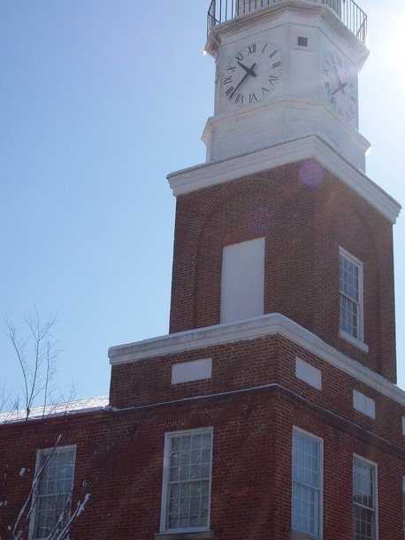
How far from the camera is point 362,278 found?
2623cm

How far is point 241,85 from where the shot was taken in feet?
90.7

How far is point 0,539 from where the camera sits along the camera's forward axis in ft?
77.3

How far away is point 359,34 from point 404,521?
13.2 metres

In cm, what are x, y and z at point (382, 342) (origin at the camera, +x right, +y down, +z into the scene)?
(450, 181, 2609)

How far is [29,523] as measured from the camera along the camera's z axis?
23922mm

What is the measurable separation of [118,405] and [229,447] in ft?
11.8

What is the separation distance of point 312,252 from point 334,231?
4.84 ft

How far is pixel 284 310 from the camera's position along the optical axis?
2395 cm

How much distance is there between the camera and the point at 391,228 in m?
28.0

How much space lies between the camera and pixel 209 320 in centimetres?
2520

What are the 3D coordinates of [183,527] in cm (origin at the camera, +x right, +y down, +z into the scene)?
(-39, 528, 2142)

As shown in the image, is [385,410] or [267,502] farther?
[385,410]

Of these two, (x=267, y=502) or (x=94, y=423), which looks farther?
(x=94, y=423)

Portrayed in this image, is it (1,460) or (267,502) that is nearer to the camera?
(267,502)

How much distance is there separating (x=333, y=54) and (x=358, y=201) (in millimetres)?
4269

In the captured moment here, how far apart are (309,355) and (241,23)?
10371 millimetres

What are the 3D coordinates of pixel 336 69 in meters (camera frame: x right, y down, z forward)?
(3.58, -5.36, 27.89)

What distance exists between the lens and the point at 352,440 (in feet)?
76.3

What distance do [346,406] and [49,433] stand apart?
696 centimetres

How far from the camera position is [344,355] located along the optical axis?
77.3ft
